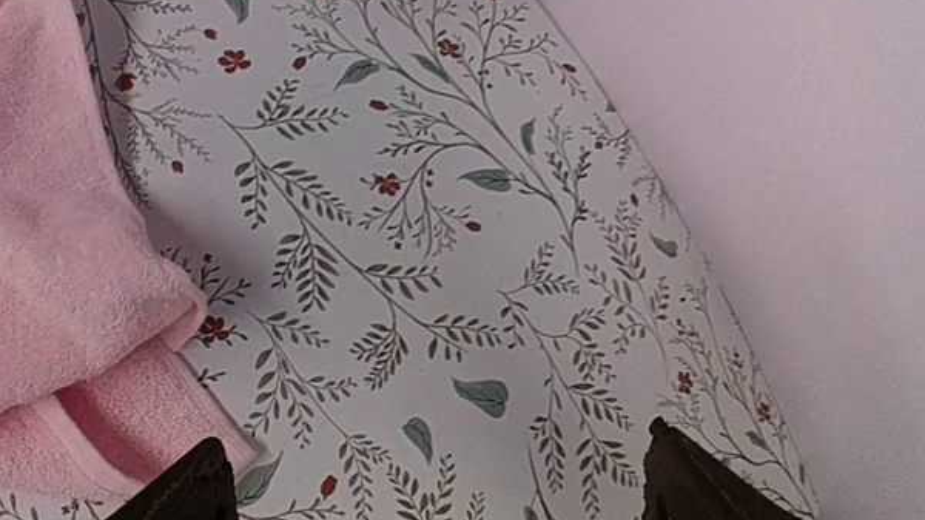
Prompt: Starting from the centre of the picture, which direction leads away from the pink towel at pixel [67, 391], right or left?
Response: Right.

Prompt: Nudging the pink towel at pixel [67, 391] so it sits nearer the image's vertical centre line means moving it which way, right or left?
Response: Right.

